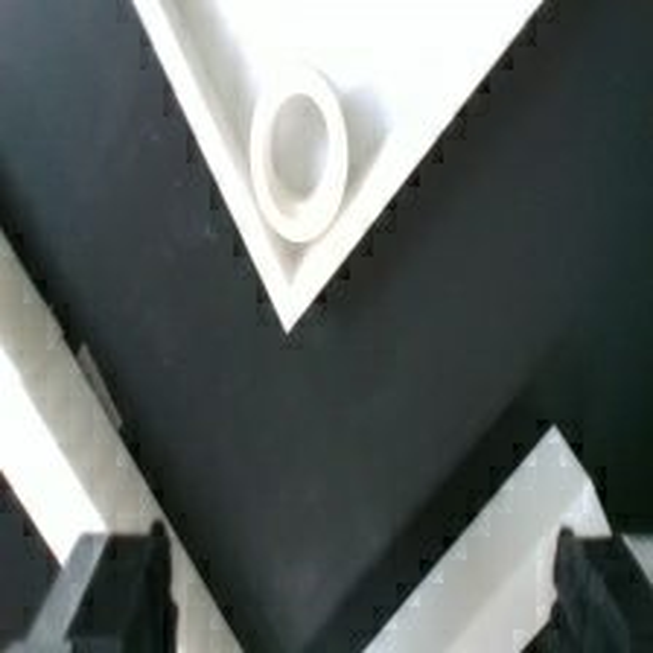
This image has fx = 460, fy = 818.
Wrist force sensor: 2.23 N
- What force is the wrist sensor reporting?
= The wrist force sensor reports 2.23 N.
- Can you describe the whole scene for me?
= A wrist or gripper camera looks down on a dark surface, with dark gripper fingers showing at the bottom corners. At the top, a white ring sits inside the corner of a white, raised-edge tray or box. More pale, straight-edged pieces lie at the left and lower right.
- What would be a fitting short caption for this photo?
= White ring in a tray's corner
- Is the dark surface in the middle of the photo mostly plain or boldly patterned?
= Mostly plain
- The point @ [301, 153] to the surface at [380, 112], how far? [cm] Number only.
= 3.5
